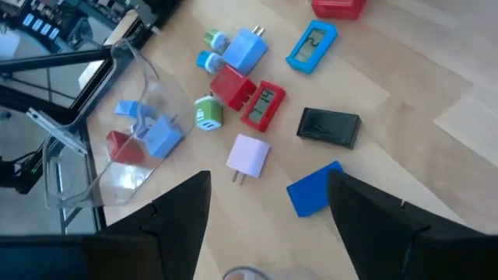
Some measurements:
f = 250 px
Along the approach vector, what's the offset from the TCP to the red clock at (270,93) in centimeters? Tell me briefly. 23.6 cm or so.
